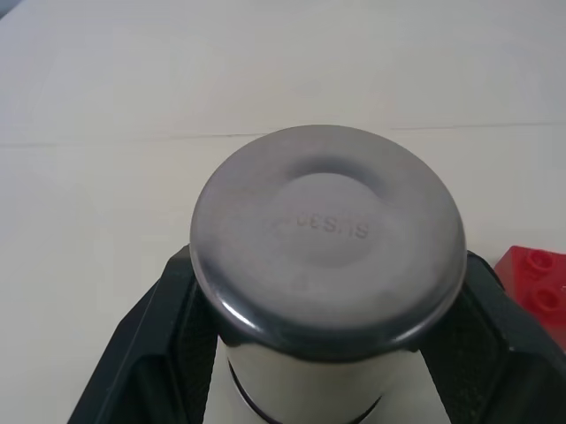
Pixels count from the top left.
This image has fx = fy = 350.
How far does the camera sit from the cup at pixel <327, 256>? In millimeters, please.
60 mm
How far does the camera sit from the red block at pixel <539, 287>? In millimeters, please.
115 mm
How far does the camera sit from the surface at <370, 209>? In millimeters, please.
64 mm
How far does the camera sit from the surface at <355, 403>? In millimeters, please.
81 mm
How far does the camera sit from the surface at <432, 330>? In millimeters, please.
60 mm
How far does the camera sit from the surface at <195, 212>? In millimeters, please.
67 mm
